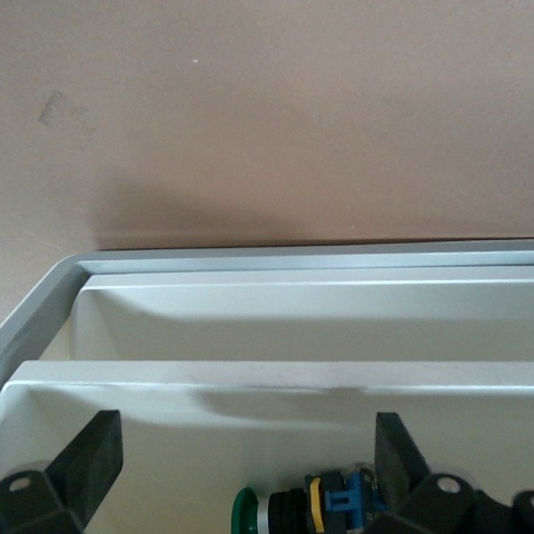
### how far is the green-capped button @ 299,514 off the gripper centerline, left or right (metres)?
right 0.021 m

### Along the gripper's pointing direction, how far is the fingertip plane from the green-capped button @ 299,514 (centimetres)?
1.8 cm

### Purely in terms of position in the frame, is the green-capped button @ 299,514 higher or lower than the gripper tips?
lower

